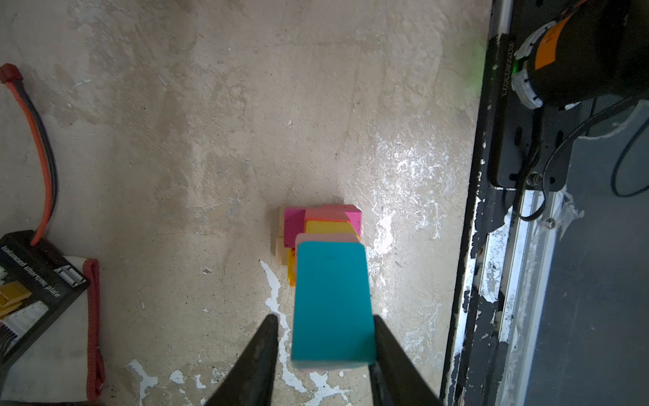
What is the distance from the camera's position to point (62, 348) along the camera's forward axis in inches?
8.29

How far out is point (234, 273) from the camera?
22.1cm

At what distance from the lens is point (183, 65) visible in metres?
0.198

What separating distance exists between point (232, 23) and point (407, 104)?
0.168 m

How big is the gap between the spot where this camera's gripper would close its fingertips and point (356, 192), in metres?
0.140

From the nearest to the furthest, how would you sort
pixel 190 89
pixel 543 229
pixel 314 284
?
pixel 314 284 < pixel 190 89 < pixel 543 229

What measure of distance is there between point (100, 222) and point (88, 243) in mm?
23

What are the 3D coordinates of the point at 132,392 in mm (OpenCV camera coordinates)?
(-195, 183, 231)

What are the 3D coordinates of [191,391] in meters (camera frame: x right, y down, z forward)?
(-0.135, 0.184, 0.233)

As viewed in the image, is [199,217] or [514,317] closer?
[199,217]

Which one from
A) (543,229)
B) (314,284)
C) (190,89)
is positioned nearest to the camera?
(314,284)

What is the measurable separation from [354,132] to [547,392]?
341 millimetres

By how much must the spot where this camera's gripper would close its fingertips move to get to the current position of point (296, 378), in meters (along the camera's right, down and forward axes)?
(-0.027, 0.122, 0.142)

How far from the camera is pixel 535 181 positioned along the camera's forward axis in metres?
0.212

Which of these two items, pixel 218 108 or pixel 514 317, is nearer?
pixel 218 108

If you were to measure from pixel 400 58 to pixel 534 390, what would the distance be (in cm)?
35.8

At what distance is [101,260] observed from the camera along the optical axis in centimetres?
21.3

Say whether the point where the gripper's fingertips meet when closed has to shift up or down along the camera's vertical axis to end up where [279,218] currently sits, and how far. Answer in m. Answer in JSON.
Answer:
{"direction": "up", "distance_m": 0.035}

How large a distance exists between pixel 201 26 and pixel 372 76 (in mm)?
153

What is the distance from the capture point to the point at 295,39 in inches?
7.86

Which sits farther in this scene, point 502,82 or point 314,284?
point 502,82

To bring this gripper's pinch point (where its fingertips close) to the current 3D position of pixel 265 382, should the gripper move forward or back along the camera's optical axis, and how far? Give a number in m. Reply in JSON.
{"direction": "back", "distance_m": 0.019}

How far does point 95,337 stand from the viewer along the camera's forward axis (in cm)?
21.6

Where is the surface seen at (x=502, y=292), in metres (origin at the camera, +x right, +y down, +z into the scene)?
(0.188, 0.091, 0.237)

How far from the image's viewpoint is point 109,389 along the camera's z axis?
22.9 centimetres

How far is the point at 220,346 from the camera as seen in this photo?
0.229 m
